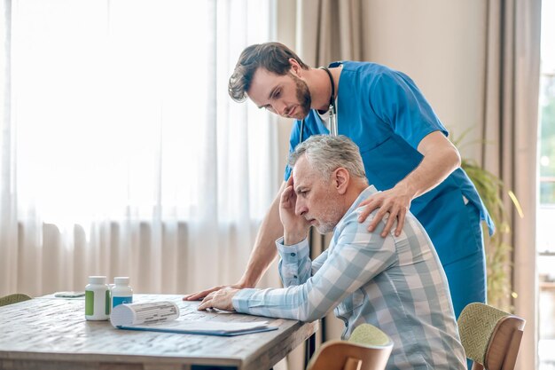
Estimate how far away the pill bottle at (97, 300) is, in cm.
267.6
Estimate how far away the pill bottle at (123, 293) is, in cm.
272.9
